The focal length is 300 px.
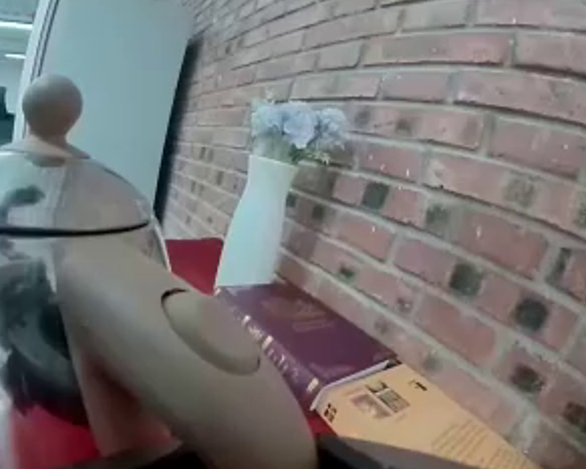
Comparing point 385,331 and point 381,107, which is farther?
point 381,107

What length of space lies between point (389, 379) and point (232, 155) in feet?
2.208

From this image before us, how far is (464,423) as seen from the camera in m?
0.279

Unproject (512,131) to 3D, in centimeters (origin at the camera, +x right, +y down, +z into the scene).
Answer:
(25.0, -12.5, 31.7)

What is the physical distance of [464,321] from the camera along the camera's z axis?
33.4cm

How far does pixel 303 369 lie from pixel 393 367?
136 mm

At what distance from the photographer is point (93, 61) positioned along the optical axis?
2.855 feet

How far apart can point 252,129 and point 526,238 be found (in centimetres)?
37.2

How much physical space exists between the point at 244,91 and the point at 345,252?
22.05 inches

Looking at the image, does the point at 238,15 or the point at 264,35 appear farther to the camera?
the point at 238,15

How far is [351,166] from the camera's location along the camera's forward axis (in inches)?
19.68

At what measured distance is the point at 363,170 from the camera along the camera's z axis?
481mm

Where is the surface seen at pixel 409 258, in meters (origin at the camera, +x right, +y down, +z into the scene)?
(0.157, 0.029, 0.402)

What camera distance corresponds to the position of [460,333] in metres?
0.335

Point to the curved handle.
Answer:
(208, 367)

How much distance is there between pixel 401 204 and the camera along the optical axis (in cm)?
42.3

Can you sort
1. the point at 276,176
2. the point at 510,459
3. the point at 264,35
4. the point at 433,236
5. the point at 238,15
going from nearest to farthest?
the point at 510,459 → the point at 433,236 → the point at 276,176 → the point at 264,35 → the point at 238,15

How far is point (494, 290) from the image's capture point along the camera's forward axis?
12.34 inches
